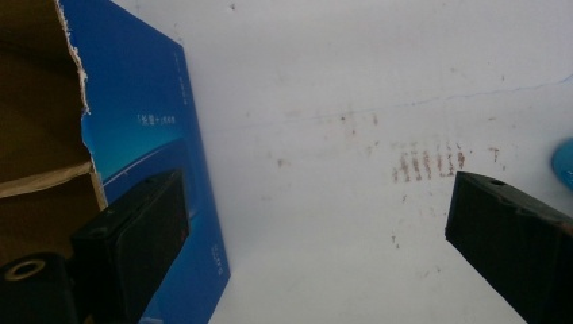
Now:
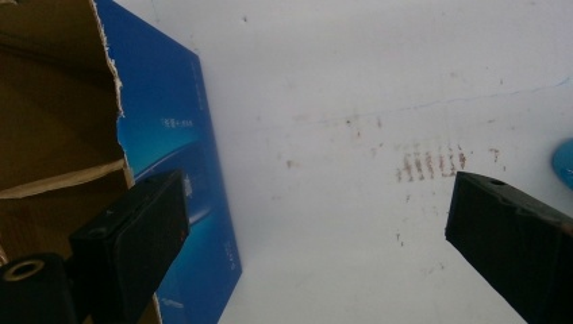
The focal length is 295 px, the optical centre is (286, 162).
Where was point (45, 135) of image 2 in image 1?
[7, 132]
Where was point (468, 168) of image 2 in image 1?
[467, 167]
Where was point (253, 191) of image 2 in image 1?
[242, 191]
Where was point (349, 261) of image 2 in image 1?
[342, 264]
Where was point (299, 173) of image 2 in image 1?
[290, 172]
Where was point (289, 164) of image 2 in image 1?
[280, 163]
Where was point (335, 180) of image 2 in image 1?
[329, 180]
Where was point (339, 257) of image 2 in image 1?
[332, 260]
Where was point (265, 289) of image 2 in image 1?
[255, 293]
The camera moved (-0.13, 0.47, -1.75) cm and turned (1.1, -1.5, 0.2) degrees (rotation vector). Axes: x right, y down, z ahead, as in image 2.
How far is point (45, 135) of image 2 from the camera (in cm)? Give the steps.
Same point in image 1: (7, 132)
Lens distortion: small
With the camera's turn undone = (7, 132) rotated by (-1.1, 1.5, -0.2) degrees = (22, 139)
Shift in x = 22 - 45 = -23 px
Pixels from centre = 22 - 286 = -264 px
Depth = (focal length × move right - pixels from centre × move ahead) / shift = (295 × (-0.13) - (-264) × (-1.75)) / (-23) = (-38.35 - 462) / (-23) = -500.35 / (-23) = 21.8 cm
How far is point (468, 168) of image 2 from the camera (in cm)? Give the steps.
Same point in image 1: (467, 167)
Lens distortion: small
With the camera's turn undone = (467, 167) rotated by (-1.1, 1.5, -0.2) degrees = (478, 172)
Shift in x = 478 - 468 = 10 px
Pixels from centre = 478 - 286 = 192 px
Depth = (focal length × move right - pixels from centre × move ahead) / shift = (295 × (-0.13) - 192 × (-1.75)) / 10 = (-38.35 - (-336)) / 10 = 297.65 / 10 = 29.8 cm
